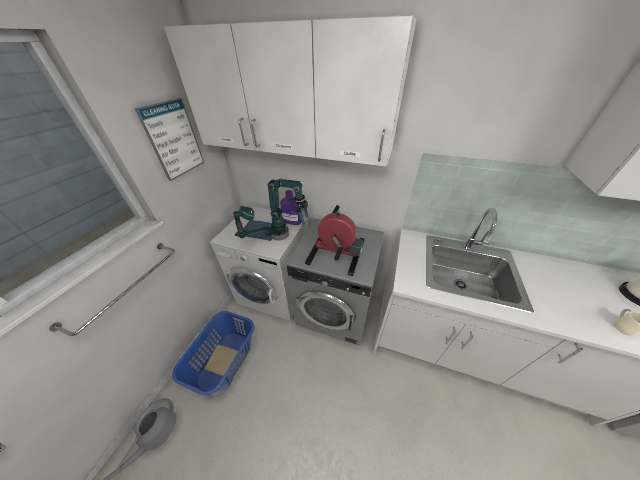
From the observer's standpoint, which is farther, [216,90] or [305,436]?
[305,436]

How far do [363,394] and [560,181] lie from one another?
1836 mm

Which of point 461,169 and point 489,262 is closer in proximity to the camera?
point 461,169

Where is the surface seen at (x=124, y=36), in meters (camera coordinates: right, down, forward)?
(-0.946, -0.985, 1.113)

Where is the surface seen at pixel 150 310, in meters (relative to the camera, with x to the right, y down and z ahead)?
(-1.145, 0.476, 1.554)

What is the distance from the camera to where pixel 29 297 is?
3.413 feet

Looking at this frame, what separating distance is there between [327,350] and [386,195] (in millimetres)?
1372

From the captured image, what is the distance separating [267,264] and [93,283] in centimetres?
94.2

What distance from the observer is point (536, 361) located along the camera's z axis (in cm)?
135.6

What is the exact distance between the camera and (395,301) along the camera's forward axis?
1.44 meters

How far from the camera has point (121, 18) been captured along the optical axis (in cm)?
108.9

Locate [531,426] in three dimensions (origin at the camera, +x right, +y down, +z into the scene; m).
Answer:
(1.443, 1.273, 1.570)

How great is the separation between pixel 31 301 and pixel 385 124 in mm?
1799

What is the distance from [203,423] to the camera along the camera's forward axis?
5.274 feet

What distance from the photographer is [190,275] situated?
182.5 cm

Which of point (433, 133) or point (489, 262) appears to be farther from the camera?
point (489, 262)

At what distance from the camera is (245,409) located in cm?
166.5

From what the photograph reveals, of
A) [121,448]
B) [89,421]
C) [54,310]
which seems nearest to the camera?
[54,310]

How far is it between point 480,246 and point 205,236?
6.829 ft

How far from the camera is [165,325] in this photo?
169.7 centimetres

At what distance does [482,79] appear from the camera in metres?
1.11

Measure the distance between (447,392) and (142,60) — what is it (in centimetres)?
286.2

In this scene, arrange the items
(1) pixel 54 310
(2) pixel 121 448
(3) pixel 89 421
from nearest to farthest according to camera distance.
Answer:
(1) pixel 54 310
(3) pixel 89 421
(2) pixel 121 448
